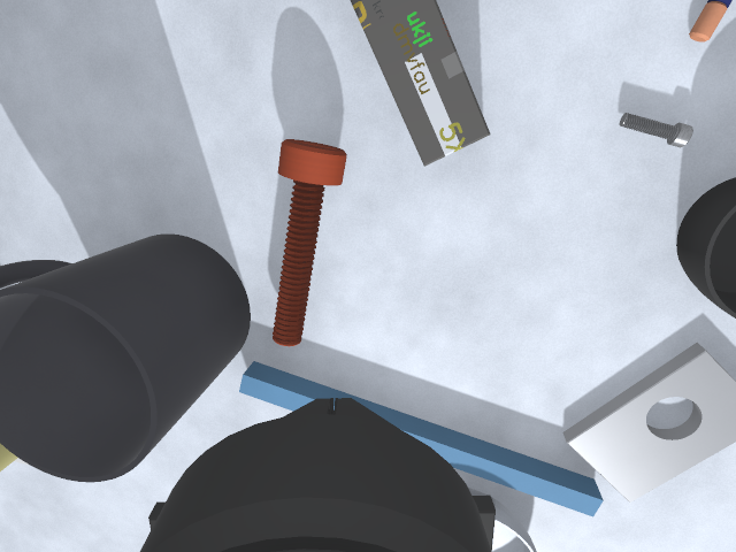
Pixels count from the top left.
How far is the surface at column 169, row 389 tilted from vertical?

around 0°

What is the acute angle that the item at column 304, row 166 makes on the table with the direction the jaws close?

around 79°

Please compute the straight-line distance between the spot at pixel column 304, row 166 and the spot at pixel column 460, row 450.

around 0.170 m

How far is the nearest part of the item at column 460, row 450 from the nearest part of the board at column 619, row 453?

around 0.007 m

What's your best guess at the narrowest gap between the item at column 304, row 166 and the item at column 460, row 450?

around 0.029 m

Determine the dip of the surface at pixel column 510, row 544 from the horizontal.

around 0°

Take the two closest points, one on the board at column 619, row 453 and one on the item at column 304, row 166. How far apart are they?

around 0.152 m

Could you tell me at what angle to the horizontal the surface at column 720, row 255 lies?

around 0°

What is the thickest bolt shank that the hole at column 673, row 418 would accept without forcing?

around 0.025 m

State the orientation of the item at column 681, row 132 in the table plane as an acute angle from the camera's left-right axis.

around 15°

